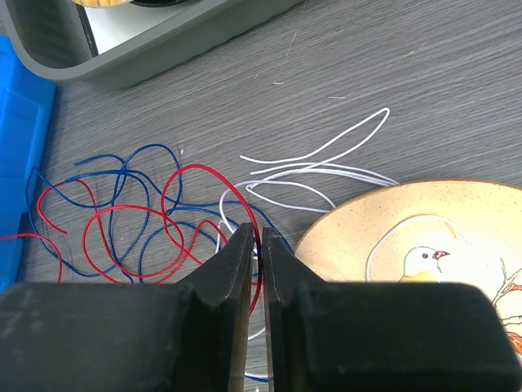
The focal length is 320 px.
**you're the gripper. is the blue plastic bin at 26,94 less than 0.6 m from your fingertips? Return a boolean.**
True

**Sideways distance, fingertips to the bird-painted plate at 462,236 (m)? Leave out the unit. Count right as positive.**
+0.13

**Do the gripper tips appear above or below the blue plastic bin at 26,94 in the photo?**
Below

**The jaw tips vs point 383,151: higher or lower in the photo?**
Lower

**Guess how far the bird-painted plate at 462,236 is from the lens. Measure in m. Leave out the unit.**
0.19

